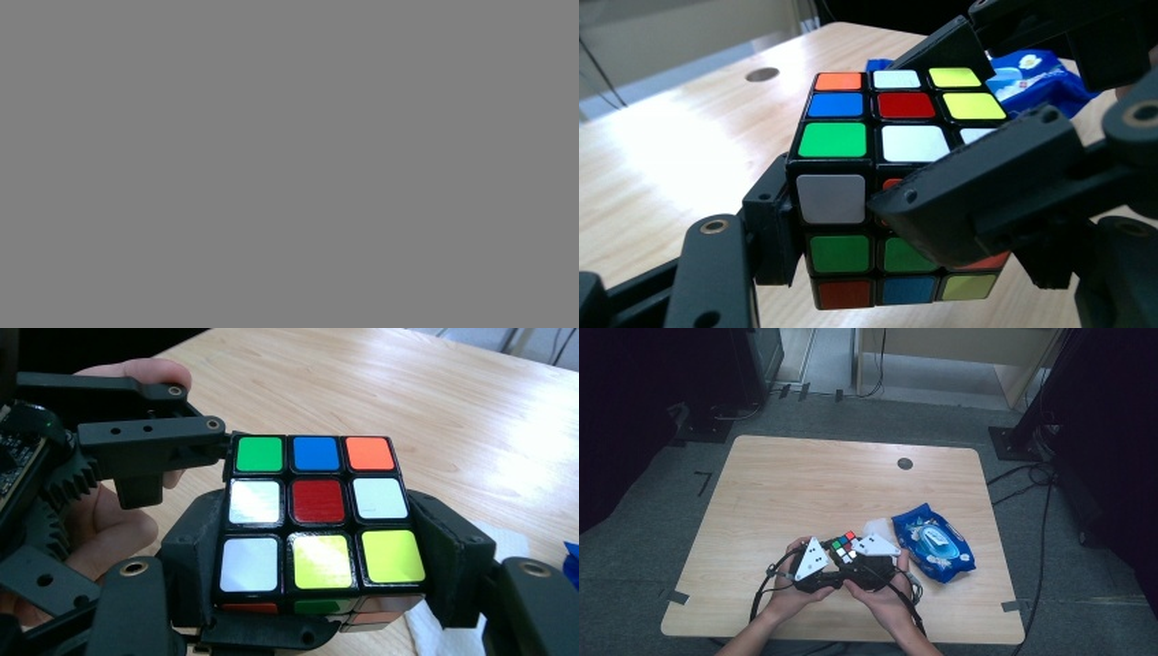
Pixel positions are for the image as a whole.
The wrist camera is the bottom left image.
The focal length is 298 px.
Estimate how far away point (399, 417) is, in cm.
32.0
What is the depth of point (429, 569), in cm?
7.3
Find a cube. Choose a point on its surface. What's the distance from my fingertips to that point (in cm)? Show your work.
Where the fingertips would meet: at (312, 509), depth ≈ 11.2 cm
Cube: at (317, 498), depth ≈ 8.5 cm
Ahead = object depth - fingertip depth = 8.5 - 11.2 = -2.7 cm
Right of the fingertips ≈ -0.1 cm
Down from the fingertips ≈ -0.5 cm
Straight-line distance = √(ahead² + right² + down²) = √((-2.7)² + (-0.1)² + (-0.5)²) = 2.7 cm
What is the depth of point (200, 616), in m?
0.064
